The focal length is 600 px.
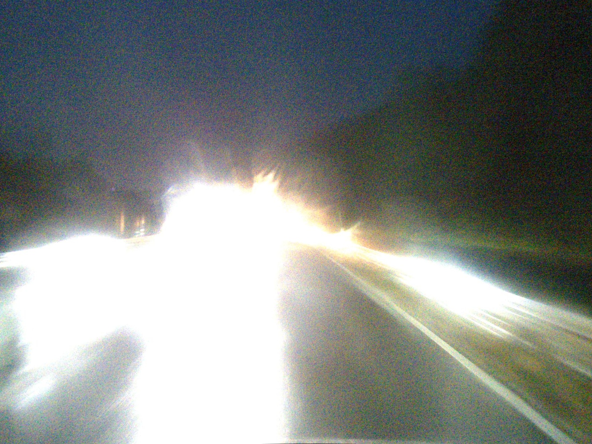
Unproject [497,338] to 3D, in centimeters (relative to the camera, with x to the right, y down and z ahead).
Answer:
(250, 137, 737)

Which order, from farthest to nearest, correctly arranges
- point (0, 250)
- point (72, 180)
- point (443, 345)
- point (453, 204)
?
1. point (453, 204)
2. point (72, 180)
3. point (443, 345)
4. point (0, 250)

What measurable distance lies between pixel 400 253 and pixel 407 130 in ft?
100

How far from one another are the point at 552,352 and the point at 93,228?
16.8m

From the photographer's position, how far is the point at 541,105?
958 inches

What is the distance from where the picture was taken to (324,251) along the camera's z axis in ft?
100

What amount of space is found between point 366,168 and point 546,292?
184ft

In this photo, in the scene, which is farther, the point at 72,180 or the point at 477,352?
the point at 72,180

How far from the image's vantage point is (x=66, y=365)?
20.6ft

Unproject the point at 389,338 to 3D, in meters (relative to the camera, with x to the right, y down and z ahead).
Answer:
(1.25, 1.48, 7.97)

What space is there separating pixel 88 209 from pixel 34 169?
3458mm

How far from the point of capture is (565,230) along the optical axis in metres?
13.0

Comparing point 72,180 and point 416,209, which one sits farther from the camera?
point 416,209

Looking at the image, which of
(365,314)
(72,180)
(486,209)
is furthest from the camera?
(486,209)

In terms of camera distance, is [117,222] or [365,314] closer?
[365,314]

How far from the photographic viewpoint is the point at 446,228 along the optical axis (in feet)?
70.8

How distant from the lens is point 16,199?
46.7ft

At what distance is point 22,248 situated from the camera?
6160 millimetres

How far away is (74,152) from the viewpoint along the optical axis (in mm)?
19813

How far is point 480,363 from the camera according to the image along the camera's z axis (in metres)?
6.58

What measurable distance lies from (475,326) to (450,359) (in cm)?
149

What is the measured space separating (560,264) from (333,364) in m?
6.56

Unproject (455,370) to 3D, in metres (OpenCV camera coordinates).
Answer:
(1.75, 1.55, 6.53)
